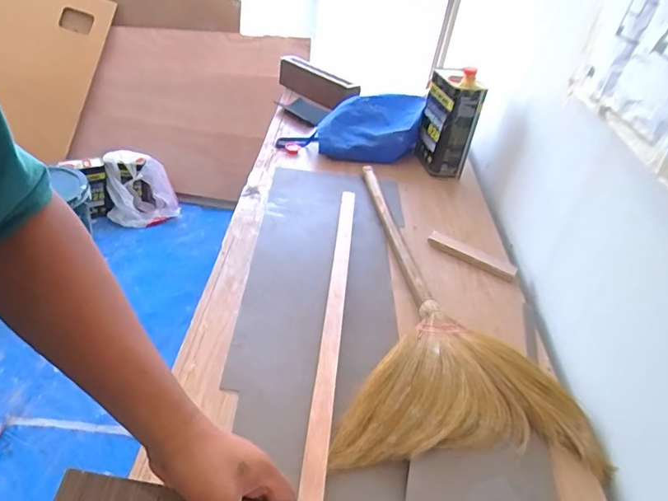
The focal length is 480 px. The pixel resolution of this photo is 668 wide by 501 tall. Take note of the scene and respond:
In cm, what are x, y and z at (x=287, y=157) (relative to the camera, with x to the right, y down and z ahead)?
(-13.2, -26.4, 135.2)

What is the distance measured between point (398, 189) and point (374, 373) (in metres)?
0.643

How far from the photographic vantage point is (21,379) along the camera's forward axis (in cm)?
134.7

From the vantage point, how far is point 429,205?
4.060 ft

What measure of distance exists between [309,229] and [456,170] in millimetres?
509

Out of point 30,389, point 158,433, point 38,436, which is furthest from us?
point 30,389

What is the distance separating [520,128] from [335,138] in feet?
1.549

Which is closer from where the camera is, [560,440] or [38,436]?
[560,440]

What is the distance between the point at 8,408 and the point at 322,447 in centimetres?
111.7

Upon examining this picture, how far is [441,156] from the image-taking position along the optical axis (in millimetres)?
1339

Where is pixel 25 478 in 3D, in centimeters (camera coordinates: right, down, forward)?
(-76.6, 56.7, 113.2)

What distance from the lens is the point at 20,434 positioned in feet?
3.937

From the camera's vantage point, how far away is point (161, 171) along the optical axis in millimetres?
2079

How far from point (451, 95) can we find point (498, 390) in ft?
2.554

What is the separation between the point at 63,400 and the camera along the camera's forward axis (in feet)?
4.338

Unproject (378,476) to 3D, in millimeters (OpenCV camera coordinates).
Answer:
(56, 287, 615)

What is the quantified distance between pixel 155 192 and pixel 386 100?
1.137 metres

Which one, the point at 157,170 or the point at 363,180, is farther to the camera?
the point at 157,170

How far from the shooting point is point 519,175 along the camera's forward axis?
1.313 metres

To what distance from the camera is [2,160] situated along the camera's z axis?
29.4 centimetres

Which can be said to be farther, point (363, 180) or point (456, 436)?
point (363, 180)

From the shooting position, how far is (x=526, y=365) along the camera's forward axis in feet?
2.511

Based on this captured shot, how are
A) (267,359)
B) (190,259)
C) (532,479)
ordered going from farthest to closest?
1. (190,259)
2. (267,359)
3. (532,479)
